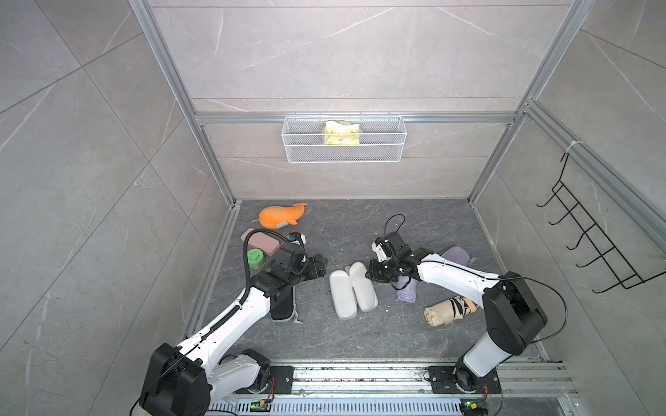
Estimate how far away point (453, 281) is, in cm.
55.4
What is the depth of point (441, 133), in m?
1.001
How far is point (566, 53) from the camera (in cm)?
75.7
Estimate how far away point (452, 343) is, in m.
0.823
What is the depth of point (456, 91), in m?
0.877
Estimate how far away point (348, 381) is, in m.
0.765
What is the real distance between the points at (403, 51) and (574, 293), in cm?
89.1
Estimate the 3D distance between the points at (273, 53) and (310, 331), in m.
0.900
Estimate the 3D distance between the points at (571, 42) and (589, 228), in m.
0.548
